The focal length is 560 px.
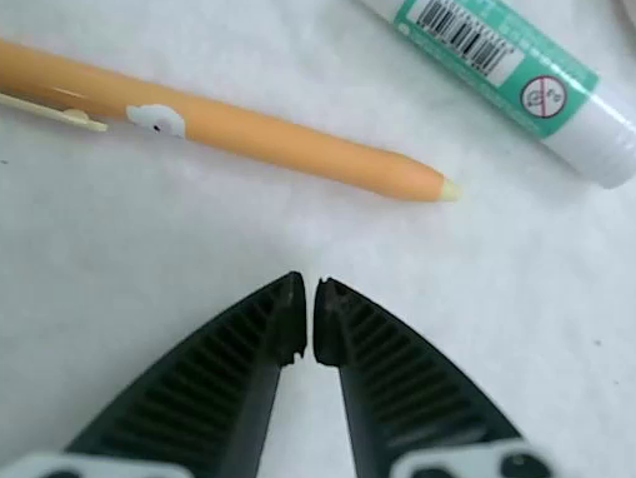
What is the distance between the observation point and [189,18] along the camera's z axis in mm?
148

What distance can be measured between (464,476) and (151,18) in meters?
0.130

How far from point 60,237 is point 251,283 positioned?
4.8 cm

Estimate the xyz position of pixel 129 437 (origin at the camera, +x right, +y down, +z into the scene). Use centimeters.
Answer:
(-3.0, 3.1, 9.2)

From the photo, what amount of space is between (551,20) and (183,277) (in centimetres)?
12.6

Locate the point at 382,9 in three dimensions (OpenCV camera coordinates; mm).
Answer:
(17, -60, 146)

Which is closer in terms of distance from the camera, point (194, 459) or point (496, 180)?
point (194, 459)

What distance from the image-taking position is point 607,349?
15.5cm

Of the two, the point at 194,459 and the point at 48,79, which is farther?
the point at 48,79

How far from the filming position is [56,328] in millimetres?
142

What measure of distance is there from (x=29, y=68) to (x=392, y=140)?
0.290 feet

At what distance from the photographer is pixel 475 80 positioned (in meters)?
0.147

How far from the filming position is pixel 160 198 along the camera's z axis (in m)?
0.145

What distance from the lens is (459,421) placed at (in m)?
0.091

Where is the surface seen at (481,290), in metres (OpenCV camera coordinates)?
(0.045, 0.014, 0.153)

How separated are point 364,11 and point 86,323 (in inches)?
4.27

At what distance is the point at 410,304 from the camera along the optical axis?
5.92 inches

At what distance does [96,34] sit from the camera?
5.73 inches

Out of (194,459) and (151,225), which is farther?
(151,225)

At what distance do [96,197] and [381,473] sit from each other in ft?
0.325

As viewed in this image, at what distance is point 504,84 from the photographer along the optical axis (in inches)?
5.67
